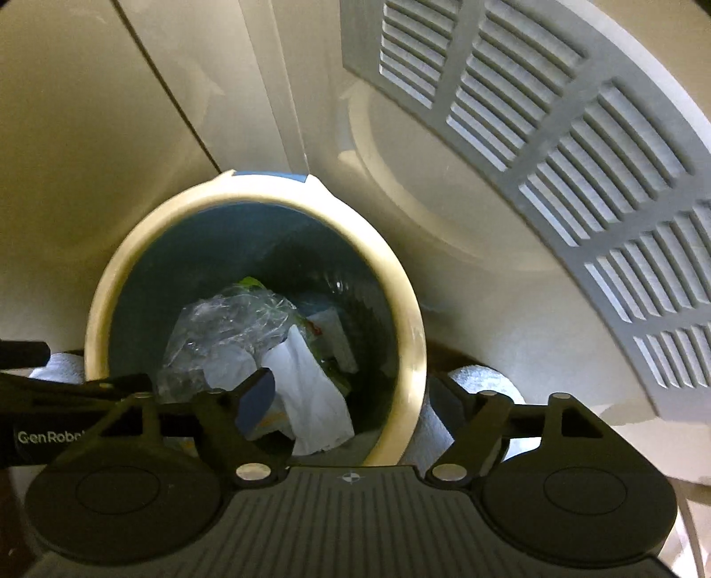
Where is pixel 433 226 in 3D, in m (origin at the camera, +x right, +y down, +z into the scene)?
(0.051, -0.042, 0.198)

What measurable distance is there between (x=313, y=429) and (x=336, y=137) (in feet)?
0.95

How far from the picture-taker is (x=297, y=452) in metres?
0.35

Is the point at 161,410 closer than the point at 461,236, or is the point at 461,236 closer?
the point at 161,410

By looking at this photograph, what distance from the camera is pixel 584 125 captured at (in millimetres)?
67

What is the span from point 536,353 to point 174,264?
317mm

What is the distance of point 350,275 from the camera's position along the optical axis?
28.7 centimetres

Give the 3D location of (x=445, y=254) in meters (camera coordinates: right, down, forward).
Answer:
(0.063, -0.027, 0.214)

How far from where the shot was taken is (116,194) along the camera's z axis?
0.21 m

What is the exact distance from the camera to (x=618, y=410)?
0.14 meters

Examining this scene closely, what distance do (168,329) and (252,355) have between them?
103mm

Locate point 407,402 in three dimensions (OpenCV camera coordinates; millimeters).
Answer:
(38, 73, 215)

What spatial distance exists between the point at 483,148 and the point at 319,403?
29.6cm

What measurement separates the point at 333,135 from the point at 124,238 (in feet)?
0.68

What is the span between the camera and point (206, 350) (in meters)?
0.34

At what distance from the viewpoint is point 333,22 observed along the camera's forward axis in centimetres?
11.3

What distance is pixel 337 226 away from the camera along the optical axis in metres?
0.24

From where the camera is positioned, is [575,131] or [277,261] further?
[277,261]

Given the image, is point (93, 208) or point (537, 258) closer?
point (537, 258)

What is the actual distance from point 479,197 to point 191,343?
0.32m

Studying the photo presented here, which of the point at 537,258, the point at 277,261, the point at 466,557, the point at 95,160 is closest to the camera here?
the point at 466,557

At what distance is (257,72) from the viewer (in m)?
0.21

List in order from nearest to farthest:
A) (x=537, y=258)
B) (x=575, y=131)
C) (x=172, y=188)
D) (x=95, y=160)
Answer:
(x=575, y=131)
(x=537, y=258)
(x=95, y=160)
(x=172, y=188)
